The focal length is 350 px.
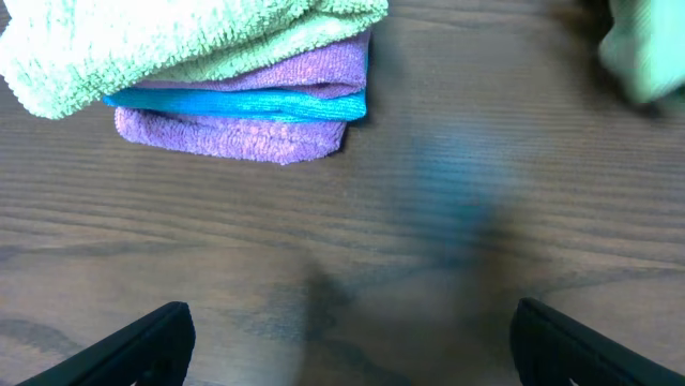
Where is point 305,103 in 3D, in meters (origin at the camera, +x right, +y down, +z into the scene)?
(-0.021, -0.049, 0.188)

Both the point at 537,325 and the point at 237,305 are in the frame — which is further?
the point at 237,305

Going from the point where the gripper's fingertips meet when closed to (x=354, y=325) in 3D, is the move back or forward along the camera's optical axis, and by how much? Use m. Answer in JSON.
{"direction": "forward", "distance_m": 0.074}

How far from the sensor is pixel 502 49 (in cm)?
24.5

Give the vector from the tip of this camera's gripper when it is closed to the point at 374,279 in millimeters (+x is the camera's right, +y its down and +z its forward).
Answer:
(16, 10, 83)

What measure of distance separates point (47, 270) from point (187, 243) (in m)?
0.08

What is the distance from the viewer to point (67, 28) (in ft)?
0.45

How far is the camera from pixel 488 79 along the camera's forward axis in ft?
0.77

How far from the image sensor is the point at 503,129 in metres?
0.21

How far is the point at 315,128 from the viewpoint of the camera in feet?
0.67

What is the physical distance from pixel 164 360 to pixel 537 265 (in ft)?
0.55

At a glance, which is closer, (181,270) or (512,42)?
(181,270)

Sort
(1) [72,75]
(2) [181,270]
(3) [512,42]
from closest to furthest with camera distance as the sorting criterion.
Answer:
1. (1) [72,75]
2. (2) [181,270]
3. (3) [512,42]

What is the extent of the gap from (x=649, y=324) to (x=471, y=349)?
8.1 centimetres

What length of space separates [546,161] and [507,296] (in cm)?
8.5

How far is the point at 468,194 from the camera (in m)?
0.20

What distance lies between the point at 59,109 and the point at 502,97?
0.24 metres

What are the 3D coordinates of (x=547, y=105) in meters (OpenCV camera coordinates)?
(0.128, -0.056, 0.219)

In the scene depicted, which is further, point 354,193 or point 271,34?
point 354,193

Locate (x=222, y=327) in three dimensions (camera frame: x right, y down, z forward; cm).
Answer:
(-6.2, 6.8, 17.5)

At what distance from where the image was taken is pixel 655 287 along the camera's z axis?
0.16 meters

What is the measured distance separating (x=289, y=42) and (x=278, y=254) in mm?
107

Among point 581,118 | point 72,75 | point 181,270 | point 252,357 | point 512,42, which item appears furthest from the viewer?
point 512,42

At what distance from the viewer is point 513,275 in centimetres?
17.2

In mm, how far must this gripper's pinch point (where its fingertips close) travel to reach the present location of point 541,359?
48

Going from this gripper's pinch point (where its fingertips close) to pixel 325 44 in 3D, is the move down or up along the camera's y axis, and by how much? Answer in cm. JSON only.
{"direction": "up", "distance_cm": 10.3}

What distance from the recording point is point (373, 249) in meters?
0.19
